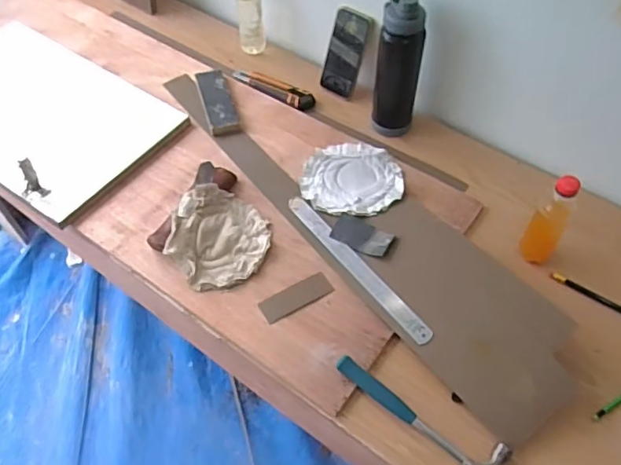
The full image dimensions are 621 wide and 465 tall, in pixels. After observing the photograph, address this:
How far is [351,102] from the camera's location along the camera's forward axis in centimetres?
113.8

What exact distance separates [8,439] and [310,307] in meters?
0.97

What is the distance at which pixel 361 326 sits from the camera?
0.83 m

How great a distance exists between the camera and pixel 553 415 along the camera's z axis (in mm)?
752

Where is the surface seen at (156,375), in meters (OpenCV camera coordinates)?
(-0.396, 0.367, 1.429)

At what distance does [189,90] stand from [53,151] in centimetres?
28.8

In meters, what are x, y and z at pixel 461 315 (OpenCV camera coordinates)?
(0.216, 0.119, 0.793)

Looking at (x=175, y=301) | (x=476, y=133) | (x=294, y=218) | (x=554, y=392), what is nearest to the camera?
(x=554, y=392)

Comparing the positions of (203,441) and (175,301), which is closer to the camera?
(175,301)

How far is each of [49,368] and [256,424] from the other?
0.57 m

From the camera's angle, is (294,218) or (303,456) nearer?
(294,218)

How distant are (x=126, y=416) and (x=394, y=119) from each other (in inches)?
37.68

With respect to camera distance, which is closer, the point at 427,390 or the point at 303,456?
the point at 427,390

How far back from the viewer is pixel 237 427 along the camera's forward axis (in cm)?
134.8

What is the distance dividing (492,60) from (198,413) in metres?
1.04

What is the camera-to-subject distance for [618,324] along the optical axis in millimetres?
829

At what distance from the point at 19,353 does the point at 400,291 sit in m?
1.13

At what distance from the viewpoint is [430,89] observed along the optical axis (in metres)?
1.08

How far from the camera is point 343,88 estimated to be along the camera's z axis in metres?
1.14

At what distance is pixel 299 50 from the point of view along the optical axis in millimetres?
1293

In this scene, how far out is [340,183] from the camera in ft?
3.23

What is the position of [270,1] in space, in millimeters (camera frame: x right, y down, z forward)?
(-90, -520, 1251)

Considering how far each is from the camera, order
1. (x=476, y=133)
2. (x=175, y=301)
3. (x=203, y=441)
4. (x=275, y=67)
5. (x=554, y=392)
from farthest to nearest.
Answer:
(x=203, y=441) → (x=275, y=67) → (x=476, y=133) → (x=175, y=301) → (x=554, y=392)
